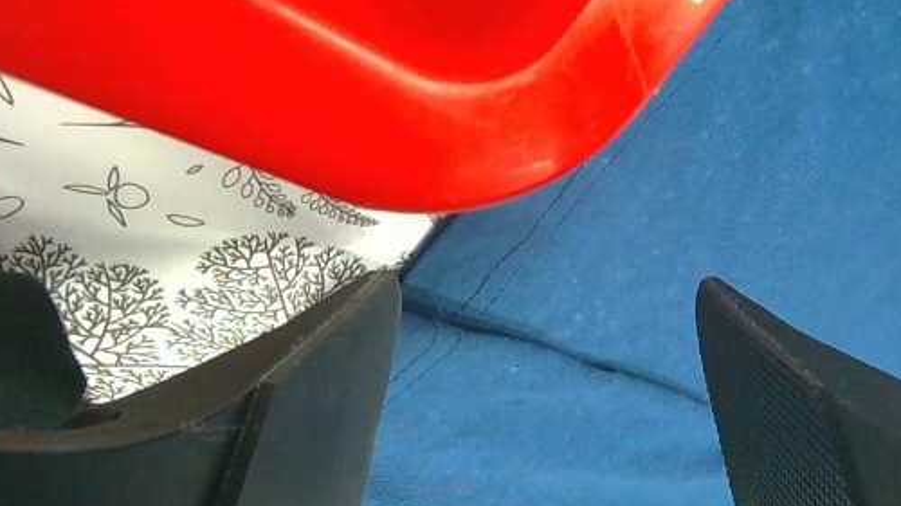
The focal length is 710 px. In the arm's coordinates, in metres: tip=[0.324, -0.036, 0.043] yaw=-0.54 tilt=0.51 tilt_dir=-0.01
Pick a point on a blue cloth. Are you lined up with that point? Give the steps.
Blue cloth: pixel (896, 123)
Spot straight below the gripper: (493, 218)
Gap right in the picture ≈ 0.128 m
Gap up in the picture ≈ -0.002 m
Picture right, in the arm's axes = (cos(yaw), sin(yaw)) = (cos(-0.54), sin(-0.54)) = (0.858, -0.514)
Picture up, in the arm's axes = (-sin(yaw), cos(yaw)) = (0.514, 0.858)
Move = gap right * picture right + gap up * picture up = 0.128 * (0.858, -0.514) + (-0.002) * (0.514, 0.858) = (0.109, -0.068) m
Target = tip + move = (0.324, -0.036) + (0.109, -0.068) = (0.433, -0.104) m
Length of the move = sqrt(0.109^2 + (-0.068)^2) = 0.128 m
Lined up (within 0.02 m)? 0.128 >= 0.02, so no
